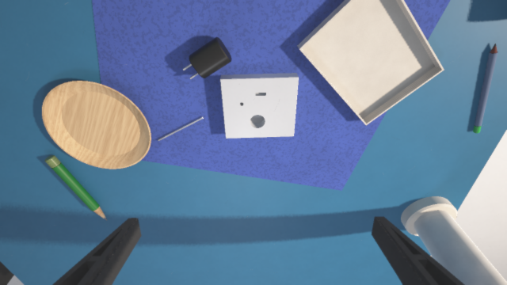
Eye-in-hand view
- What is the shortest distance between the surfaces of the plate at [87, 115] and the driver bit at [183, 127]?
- 1 centimetre
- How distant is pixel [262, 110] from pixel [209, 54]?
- 10 centimetres
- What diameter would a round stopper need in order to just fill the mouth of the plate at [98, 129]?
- 14 centimetres
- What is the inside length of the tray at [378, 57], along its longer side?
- 14 centimetres
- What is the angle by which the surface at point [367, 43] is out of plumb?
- 90 deg
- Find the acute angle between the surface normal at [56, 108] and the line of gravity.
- 29 deg
